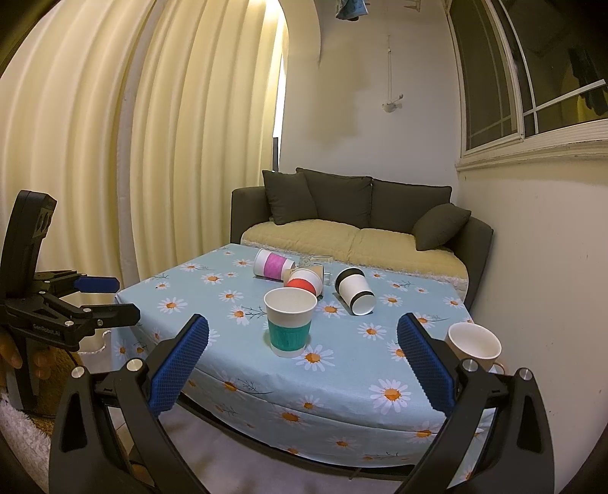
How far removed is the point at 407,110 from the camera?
4.346ft

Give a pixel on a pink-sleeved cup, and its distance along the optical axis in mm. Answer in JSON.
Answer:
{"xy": [273, 265], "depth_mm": 569}

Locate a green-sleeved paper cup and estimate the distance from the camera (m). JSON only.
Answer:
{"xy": [290, 321], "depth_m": 0.299}

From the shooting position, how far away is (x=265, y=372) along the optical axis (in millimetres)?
296

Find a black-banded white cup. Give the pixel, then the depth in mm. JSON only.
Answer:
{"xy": [355, 291], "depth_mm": 453}

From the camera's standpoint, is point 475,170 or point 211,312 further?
point 475,170

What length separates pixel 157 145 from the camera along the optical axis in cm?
84.1

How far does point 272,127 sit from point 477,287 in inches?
74.02

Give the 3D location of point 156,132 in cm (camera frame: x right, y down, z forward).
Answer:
(-66.3, -55.1, 81.3)

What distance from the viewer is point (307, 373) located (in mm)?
298

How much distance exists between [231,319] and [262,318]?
0.060 metres

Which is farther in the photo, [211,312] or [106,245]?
[106,245]

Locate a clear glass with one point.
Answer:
[317, 262]

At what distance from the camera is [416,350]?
0.090m

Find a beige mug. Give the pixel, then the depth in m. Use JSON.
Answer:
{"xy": [473, 346], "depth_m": 0.261}

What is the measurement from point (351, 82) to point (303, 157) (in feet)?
2.397

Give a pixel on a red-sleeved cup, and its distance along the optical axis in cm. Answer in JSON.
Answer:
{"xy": [304, 281], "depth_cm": 45.3}

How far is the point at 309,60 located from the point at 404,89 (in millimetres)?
810

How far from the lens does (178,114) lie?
862mm

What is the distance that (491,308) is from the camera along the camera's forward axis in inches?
27.88

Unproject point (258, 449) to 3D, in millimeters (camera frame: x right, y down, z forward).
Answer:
(-118, 546, 466)

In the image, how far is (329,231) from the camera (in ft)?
4.098

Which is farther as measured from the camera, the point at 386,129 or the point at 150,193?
the point at 386,129
